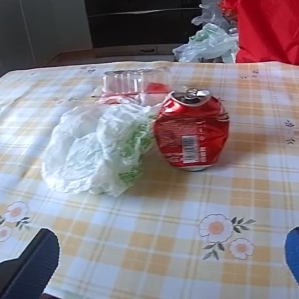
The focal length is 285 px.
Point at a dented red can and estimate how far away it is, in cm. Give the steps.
Pixel: (193, 129)
Endpoints: (188, 170), (193, 88)
Span in pixels = √((193 − 188)² + (170 − 88)²) = 82 px
Real span ≈ 10.7 cm
Distance from the camera = focal length × real span / span in pixels = 285 × 10.7 / 82 = 37.2 cm
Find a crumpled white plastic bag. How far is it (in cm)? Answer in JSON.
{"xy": [99, 147], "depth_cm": 34.6}
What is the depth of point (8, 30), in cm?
153.5
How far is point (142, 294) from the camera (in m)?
0.25
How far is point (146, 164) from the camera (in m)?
0.40
